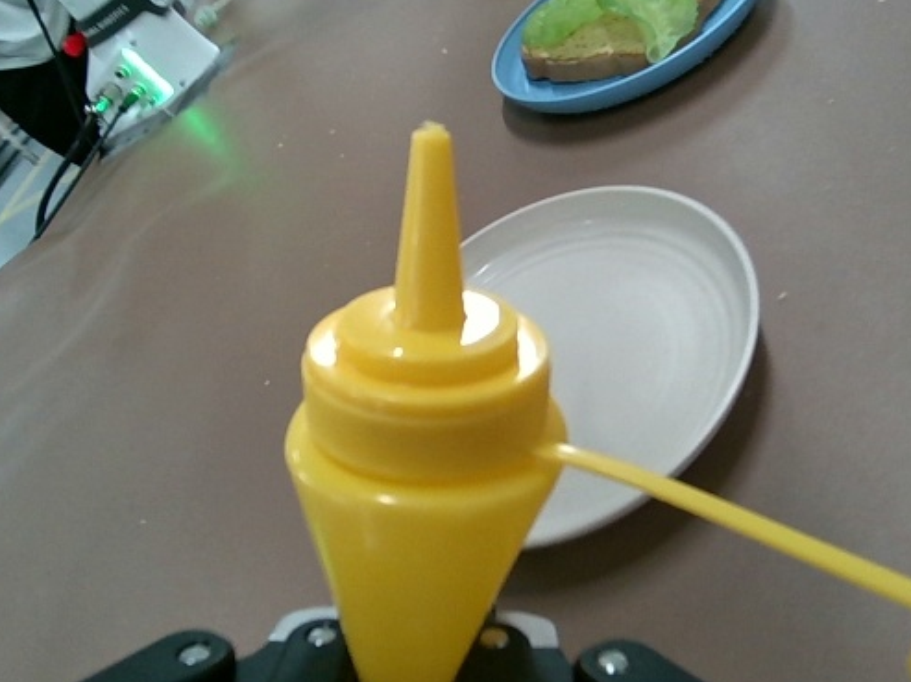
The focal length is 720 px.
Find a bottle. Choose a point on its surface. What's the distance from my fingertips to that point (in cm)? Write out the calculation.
Where the fingertips would meet: pixel (434, 586), depth ≈ 16.4 cm
Bottle: pixel (420, 453), depth ≈ 10.1 cm
Forward = object depth − fingertip depth = 10.1 − 16.4 = -6.3 cm
Right of the fingertips ≈ 0.2 cm
Down from the fingertips ≈ -4.2 cm
Total distance = √(forward² + right² + down²) = √((-6.3)² + 0.2² + (-4.2)²) = 7.6 cm
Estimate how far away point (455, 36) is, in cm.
67.7
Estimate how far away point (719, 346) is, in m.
0.292
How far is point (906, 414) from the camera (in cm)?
24.9
